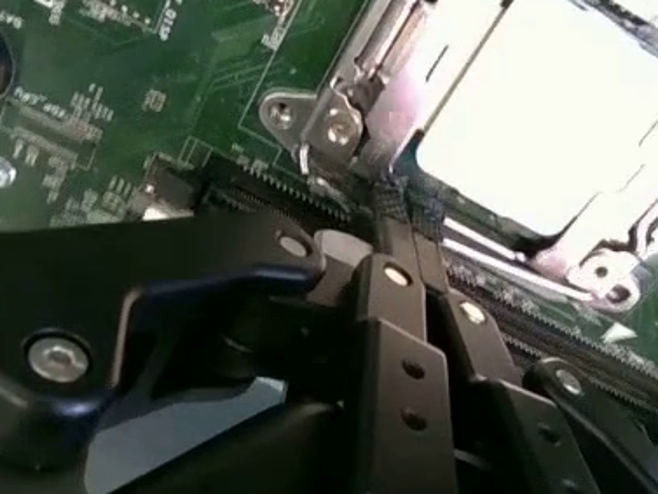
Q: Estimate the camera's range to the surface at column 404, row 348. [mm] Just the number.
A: 96
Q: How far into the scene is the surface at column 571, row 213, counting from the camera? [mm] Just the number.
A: 153
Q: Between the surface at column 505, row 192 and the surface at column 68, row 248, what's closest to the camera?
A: surface at column 68, row 248
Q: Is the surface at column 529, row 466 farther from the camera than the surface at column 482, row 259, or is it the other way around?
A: surface at column 482, row 259
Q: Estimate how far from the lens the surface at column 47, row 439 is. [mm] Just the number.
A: 68
